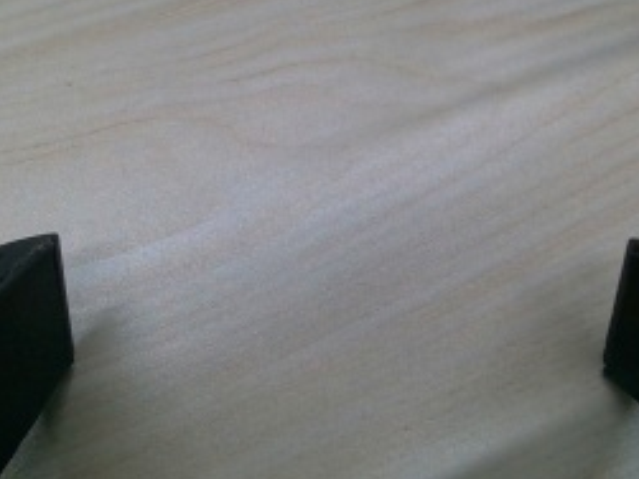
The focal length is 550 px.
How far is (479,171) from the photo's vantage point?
0.117 meters

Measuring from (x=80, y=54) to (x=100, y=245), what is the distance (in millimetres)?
51

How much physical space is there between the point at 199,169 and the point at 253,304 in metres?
0.032

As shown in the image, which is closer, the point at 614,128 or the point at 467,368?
the point at 467,368

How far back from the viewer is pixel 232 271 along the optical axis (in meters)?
0.105

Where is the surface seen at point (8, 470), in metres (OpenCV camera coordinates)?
(-0.051, 0.038, 0.088)

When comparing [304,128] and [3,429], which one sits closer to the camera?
[3,429]

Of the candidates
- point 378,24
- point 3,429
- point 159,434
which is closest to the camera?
point 3,429

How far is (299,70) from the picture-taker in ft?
0.415

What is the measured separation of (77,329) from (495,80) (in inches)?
4.08

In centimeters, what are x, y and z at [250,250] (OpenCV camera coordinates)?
(-1.3, 0.2, 10.7)

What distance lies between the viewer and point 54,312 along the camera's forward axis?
7.8 centimetres

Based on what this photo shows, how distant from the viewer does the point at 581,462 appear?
0.308 ft

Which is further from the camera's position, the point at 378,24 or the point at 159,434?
the point at 378,24

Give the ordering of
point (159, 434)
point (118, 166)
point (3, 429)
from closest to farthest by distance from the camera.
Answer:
point (3, 429) → point (159, 434) → point (118, 166)

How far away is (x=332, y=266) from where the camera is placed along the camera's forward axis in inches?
4.18

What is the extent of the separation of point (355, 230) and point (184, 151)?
4.0 centimetres

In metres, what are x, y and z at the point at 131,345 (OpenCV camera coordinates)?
(-0.034, 0.019, 0.098)

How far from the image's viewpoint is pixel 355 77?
0.126m

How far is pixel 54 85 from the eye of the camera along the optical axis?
0.398ft

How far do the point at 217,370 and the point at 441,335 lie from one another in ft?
0.133

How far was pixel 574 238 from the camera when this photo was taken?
0.366ft
